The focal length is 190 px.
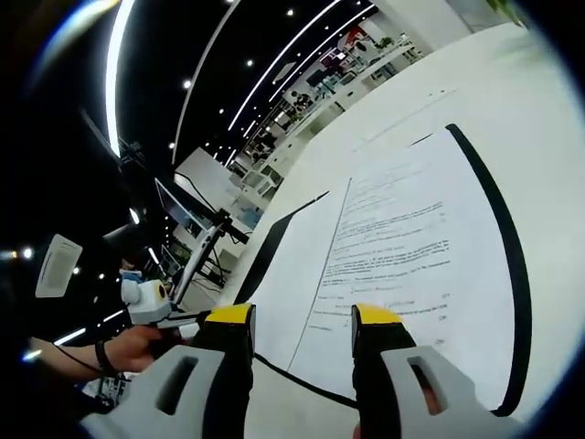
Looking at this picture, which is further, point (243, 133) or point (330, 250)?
point (243, 133)

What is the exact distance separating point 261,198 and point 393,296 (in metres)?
3.49

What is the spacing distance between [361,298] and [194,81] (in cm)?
341.3

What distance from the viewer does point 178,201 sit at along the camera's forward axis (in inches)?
19.29

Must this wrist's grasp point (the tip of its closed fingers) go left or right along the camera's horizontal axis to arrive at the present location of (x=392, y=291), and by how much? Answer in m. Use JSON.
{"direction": "right", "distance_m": 0.069}

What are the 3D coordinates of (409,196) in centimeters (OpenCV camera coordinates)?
(11.8, -3.0, 18.3)

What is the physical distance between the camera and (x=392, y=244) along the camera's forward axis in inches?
6.47

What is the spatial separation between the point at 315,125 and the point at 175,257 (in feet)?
9.21

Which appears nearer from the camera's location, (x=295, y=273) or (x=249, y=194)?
(x=295, y=273)

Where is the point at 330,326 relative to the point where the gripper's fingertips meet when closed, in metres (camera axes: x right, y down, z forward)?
(0.024, 0.032, 0.034)

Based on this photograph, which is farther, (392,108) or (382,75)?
(382,75)

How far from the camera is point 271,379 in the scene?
169mm

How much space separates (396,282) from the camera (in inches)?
5.36

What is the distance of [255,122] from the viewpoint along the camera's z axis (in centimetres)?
505.1

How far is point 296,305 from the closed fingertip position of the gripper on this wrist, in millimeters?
103

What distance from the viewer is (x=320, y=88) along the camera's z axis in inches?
182.76

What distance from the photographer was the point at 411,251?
0.14m

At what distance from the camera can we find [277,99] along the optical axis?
16.449ft

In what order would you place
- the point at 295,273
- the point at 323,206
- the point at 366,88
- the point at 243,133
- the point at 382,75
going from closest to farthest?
the point at 295,273 → the point at 323,206 → the point at 366,88 → the point at 382,75 → the point at 243,133

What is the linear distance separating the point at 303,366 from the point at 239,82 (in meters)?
5.15

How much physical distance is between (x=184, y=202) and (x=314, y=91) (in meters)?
5.71

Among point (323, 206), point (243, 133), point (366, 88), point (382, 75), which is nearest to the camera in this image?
point (323, 206)

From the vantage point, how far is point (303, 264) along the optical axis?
27.3 centimetres

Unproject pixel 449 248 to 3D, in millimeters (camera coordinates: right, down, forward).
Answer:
(112, 18, 112)

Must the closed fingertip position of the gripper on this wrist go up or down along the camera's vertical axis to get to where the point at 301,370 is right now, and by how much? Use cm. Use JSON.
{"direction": "down", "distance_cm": 7.5}

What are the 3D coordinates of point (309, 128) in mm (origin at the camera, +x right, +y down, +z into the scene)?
(151, -1472, 2727)

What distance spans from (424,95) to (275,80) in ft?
20.18
